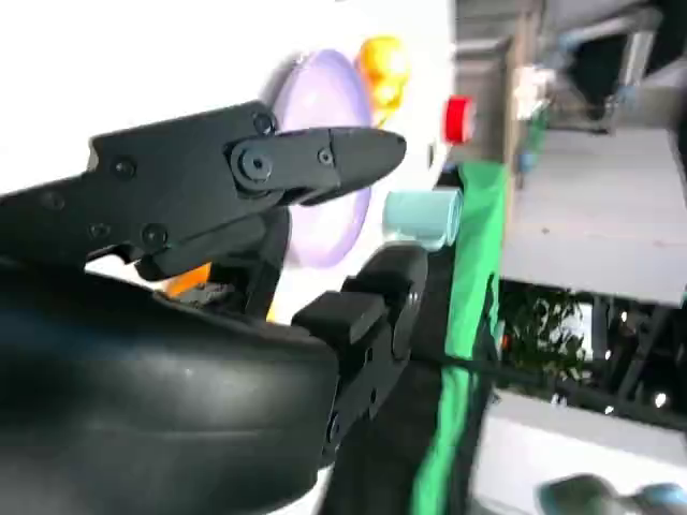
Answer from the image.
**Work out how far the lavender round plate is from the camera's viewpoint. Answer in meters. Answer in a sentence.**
The depth of the lavender round plate is 0.38 meters.

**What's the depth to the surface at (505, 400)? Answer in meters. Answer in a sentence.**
The distance from the camera to the surface at (505, 400) is 2.37 meters.

